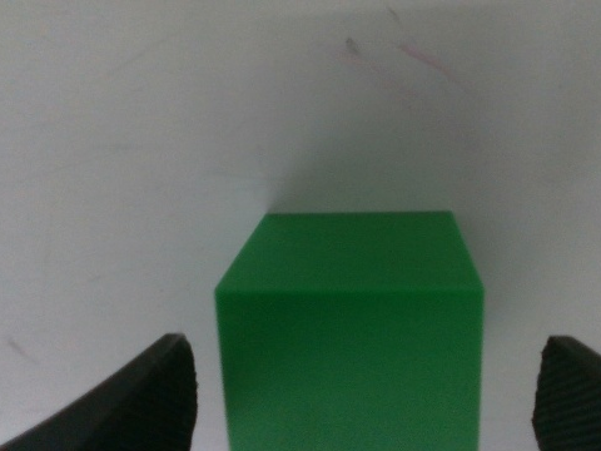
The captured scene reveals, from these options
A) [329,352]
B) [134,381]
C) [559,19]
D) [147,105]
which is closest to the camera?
[134,381]

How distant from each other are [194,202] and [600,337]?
0.414 ft

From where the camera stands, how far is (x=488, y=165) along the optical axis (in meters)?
0.154

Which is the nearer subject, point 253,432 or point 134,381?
point 134,381

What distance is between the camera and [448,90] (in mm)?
150

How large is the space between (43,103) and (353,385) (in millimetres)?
118

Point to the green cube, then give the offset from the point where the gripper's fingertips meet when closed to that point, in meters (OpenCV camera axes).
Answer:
[349,328], offset (-0.004, -0.010, -0.003)

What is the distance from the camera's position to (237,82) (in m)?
0.158

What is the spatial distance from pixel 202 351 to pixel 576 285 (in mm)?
115

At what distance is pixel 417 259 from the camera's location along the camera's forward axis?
0.129 m

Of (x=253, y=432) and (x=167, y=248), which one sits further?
(x=167, y=248)

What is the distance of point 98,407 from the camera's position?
0.086 metres

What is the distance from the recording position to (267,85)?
15.7 centimetres

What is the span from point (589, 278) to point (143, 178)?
0.433 feet

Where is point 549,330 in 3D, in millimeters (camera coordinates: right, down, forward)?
(74, 31, 165)

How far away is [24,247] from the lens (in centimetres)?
17.8

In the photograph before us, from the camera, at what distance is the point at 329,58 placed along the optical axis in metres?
0.153

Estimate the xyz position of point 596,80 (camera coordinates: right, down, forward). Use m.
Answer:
(0.077, -0.038, 0.144)
